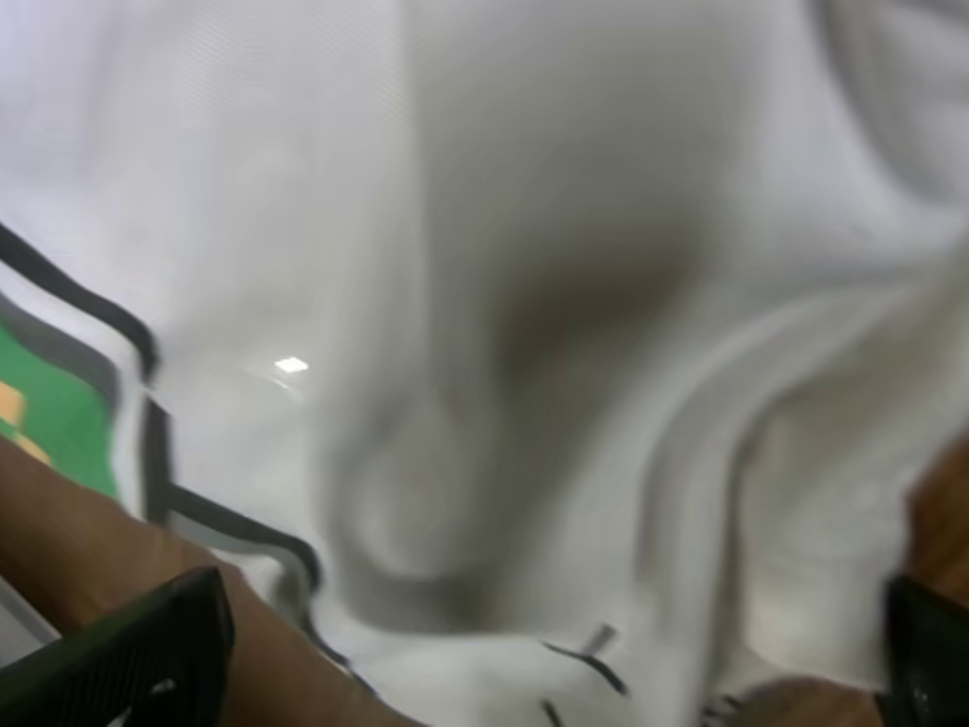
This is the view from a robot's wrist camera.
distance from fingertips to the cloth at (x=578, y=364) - 3.6 cm
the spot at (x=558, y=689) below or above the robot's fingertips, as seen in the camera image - below
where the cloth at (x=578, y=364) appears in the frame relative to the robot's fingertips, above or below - above
